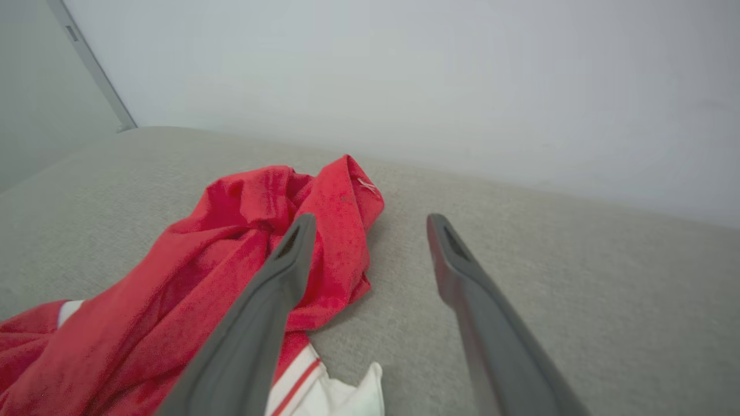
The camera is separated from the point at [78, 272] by 9 inches.
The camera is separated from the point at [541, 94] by 15 inches.
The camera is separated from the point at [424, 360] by 7 inches.
